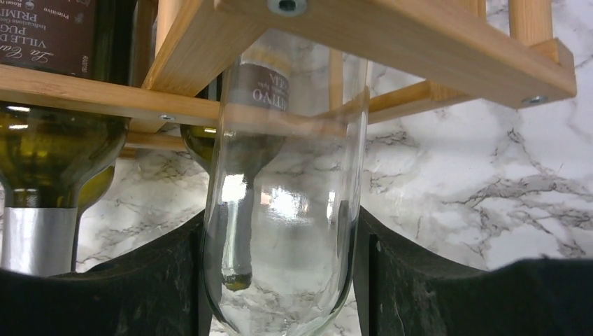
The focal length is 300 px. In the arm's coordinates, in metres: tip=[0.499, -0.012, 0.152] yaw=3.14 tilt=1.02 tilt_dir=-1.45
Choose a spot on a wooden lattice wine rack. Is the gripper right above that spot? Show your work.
Wooden lattice wine rack: at (431, 38)
Going straight down, the gripper lands at: (287, 208)
Gap right in the image ≈ 0.053 m
Gap up in the image ≈ 0.037 m
Image right, in the arm's axes = (cos(yaw), sin(yaw)) = (cos(3.14), sin(3.14)) = (-1.000, 0.002)
Image up, in the arm's axes = (-sin(yaw), cos(yaw)) = (-0.002, -1.000)
Move = gap right * image right + gap up * image up = 0.053 * (-1.000, 0.002) + 0.037 * (-0.002, -1.000) = (-0.053, -0.037) m
New position = tip + move = (0.499, -0.012) + (-0.053, -0.037) = (0.446, -0.049) m
Distance to move = sqrt((-0.053)^2 + (-0.037)^2) = 0.065 m
Lined up (within 0.02 m)? 0.065 >= 0.02, so no
